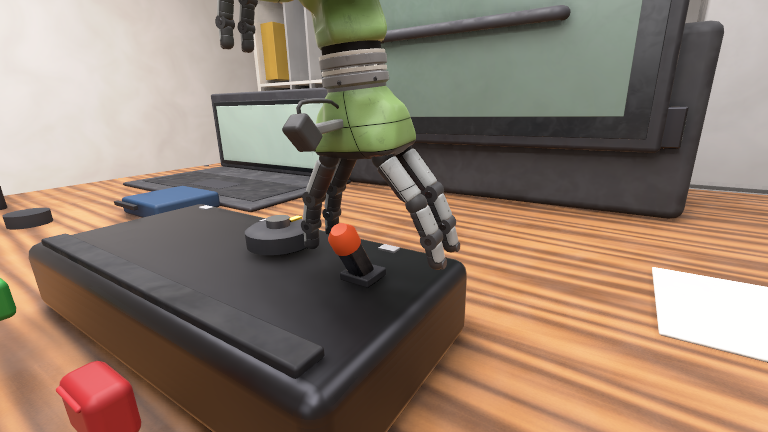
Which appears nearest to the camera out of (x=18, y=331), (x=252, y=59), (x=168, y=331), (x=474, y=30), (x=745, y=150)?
(x=168, y=331)

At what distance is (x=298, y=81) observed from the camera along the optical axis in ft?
10.094

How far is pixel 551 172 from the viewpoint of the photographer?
975 mm

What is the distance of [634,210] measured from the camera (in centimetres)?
89.6

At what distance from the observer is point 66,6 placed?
272.0cm

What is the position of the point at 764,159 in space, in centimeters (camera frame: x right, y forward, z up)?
(188.9, 181.5, 28.1)

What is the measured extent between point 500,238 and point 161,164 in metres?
3.583

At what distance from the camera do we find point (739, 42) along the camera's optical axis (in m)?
1.760

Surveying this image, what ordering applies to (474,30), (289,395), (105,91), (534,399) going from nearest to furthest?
(289,395)
(534,399)
(474,30)
(105,91)

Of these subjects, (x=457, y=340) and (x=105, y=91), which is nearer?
(x=457, y=340)

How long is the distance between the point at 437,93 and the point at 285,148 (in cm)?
67.5

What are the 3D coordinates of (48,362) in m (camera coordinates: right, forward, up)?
(-0.387, 0.421, -0.169)

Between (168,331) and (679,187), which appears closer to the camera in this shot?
(168,331)

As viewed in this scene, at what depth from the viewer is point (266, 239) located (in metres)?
0.437

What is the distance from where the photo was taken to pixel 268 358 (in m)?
0.260

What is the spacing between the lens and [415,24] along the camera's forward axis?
1040mm

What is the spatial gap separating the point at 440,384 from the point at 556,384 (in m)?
0.118

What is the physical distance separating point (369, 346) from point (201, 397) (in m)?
0.151

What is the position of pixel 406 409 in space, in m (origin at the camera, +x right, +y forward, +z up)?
(0.021, 0.346, -0.183)

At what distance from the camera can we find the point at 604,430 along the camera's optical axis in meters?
0.319

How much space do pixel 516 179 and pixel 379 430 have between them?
871 millimetres

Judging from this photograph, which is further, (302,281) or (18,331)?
(18,331)

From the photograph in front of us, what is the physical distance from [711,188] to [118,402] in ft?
8.479
